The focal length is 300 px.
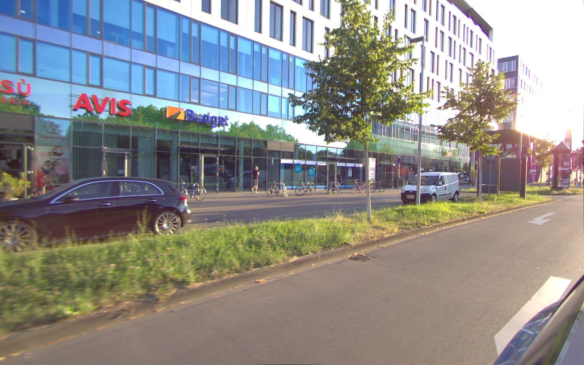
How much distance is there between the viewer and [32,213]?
5555 mm

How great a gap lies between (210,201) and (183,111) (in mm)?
6401

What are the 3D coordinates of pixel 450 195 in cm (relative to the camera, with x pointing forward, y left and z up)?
(1797, -966, -92)

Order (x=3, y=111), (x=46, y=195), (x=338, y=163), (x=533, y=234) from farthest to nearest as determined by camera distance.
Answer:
(x=338, y=163)
(x=3, y=111)
(x=533, y=234)
(x=46, y=195)

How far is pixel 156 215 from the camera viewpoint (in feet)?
23.1

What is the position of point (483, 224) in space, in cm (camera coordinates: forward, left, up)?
(975, -632, -142)

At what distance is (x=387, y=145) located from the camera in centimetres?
3335

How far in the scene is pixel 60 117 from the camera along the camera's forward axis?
48.6ft

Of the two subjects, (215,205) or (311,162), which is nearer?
(215,205)

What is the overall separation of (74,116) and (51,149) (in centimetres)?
188

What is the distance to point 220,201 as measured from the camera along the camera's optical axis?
51.0 ft

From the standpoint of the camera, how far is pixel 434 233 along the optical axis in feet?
27.1

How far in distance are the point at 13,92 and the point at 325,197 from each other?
16.6 metres

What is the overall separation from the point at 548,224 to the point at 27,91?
70.7 feet

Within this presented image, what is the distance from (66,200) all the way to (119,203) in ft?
3.10

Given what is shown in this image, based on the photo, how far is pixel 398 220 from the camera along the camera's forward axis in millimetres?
9500

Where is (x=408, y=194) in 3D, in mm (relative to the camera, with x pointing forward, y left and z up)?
(16616, -6646, -802)

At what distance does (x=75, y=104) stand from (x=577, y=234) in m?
20.1

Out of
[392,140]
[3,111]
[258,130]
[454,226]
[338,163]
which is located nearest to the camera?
[454,226]

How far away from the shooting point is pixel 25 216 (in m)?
5.49

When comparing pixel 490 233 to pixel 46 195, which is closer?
pixel 46 195

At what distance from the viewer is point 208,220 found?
10370 millimetres

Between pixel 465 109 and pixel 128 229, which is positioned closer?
pixel 128 229
